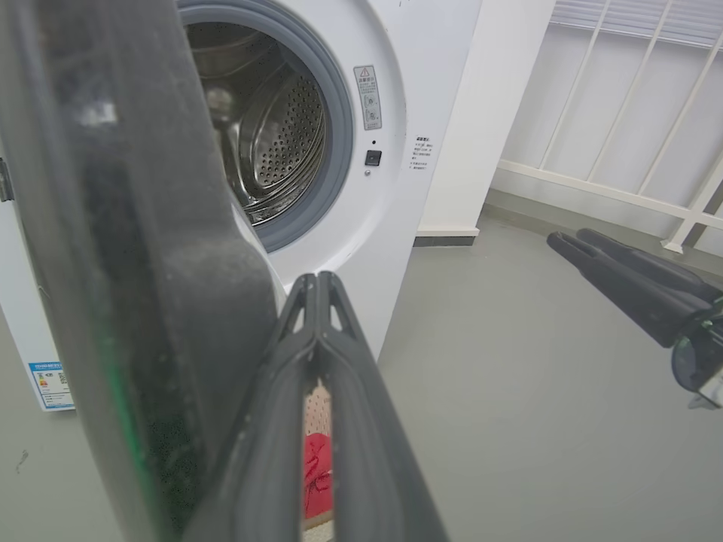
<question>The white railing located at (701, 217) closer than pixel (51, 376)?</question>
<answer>No.</answer>
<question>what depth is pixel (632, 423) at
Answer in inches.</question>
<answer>The depth of pixel (632, 423) is 33.4 in.</answer>
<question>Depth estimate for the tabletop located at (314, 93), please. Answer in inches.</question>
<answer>I can't tell, because I don't see any tabletop.</answer>
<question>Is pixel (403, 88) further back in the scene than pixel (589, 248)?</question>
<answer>Yes.</answer>
